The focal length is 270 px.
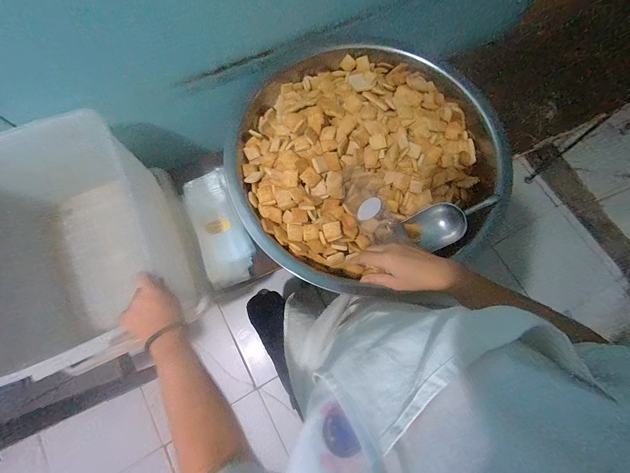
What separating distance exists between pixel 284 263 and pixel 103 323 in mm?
494

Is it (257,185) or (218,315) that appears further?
(218,315)

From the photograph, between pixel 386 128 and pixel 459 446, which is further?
pixel 386 128

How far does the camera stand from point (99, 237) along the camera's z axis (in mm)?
693

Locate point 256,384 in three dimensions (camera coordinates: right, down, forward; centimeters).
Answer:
(-23.9, 60.0, 109.2)

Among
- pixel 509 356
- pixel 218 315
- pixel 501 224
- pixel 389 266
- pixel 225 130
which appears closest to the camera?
pixel 509 356

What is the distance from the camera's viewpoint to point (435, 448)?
0.653ft

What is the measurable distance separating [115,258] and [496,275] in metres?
0.928

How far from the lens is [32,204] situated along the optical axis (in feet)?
1.996

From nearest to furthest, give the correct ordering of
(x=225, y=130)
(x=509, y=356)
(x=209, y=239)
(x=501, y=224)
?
(x=509, y=356), (x=501, y=224), (x=209, y=239), (x=225, y=130)

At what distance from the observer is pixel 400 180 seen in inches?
24.66

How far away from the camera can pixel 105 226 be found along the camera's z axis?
0.701m

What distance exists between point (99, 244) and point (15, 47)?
46.1 cm

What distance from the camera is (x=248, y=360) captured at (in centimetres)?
111.7

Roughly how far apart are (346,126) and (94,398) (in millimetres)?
799

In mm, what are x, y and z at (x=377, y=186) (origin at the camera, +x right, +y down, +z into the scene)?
(143, -115, 620)

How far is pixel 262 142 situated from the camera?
631 millimetres

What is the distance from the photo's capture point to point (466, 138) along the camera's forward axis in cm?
66.1

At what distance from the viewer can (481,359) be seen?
9.16 inches

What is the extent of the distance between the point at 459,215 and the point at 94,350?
0.822m

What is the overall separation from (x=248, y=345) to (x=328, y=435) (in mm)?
985

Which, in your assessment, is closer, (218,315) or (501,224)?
(501,224)

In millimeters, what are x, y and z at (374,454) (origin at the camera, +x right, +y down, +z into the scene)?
(45, 164, 202)
